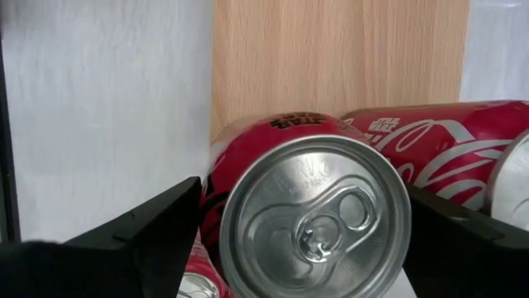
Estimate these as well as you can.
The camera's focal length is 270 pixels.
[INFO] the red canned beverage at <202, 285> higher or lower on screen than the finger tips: Lower.
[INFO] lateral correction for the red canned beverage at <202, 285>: Left.
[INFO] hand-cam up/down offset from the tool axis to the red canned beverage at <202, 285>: 5.0 in down.
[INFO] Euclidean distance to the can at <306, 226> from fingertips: 1.4 in.
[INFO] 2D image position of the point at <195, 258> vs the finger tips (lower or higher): Lower.
